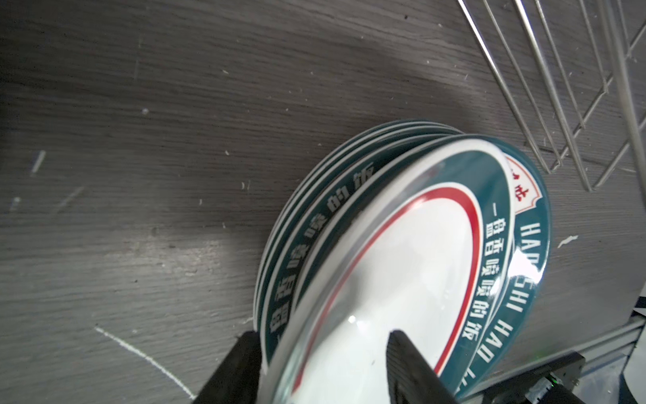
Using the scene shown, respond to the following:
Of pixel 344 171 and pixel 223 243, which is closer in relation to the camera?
pixel 344 171

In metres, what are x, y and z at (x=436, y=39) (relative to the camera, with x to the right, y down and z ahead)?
(0.067, -0.089, 0.155)

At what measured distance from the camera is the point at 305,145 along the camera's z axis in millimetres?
143

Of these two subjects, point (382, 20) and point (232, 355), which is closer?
point (232, 355)

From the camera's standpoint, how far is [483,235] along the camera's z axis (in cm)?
15.7

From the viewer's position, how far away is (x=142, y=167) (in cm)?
11.7

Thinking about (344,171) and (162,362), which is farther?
(162,362)

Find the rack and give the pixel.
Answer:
(541, 91)

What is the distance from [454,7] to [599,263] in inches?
14.73

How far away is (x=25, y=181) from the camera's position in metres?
0.103

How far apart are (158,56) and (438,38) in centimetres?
14.8

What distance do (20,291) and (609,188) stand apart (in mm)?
481

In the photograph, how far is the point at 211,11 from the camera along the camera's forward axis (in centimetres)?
11.0

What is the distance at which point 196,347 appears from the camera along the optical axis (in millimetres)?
153

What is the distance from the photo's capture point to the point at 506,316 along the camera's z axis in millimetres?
184

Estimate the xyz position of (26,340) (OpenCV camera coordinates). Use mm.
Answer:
(-132, 57, 119)

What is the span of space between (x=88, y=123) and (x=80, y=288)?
0.070m

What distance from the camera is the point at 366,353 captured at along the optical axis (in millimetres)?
142
